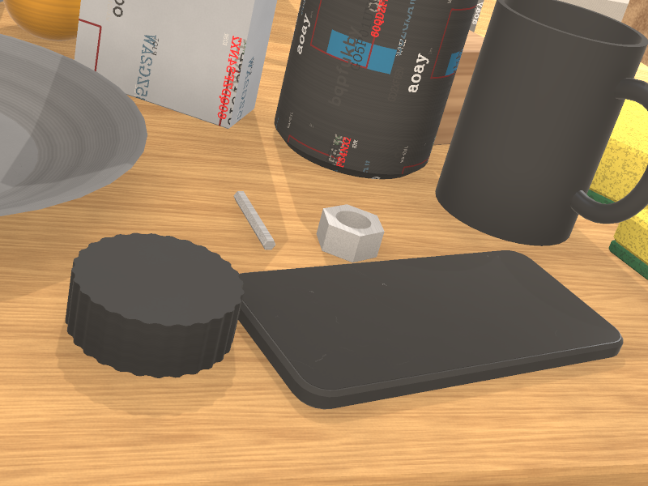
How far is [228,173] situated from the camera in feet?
1.514

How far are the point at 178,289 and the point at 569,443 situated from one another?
0.485 feet

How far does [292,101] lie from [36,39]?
0.582ft

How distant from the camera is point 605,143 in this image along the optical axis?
1.514 ft

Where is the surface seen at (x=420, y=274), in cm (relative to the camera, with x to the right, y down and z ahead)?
(4.1, 1.3, 39.9)

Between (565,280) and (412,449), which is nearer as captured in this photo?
(412,449)

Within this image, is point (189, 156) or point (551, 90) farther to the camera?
point (189, 156)

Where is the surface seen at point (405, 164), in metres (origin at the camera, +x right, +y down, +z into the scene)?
(0.043, -0.041, 0.495)

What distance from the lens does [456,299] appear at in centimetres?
38.7

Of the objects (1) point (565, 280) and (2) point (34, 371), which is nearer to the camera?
(2) point (34, 371)

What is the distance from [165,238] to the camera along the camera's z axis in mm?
349

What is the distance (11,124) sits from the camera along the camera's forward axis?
443 mm

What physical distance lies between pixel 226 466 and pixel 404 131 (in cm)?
24.6

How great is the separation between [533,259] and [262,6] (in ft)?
0.629

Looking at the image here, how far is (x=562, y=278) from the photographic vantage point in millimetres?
447

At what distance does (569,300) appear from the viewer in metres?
0.411

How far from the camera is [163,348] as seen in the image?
305 millimetres
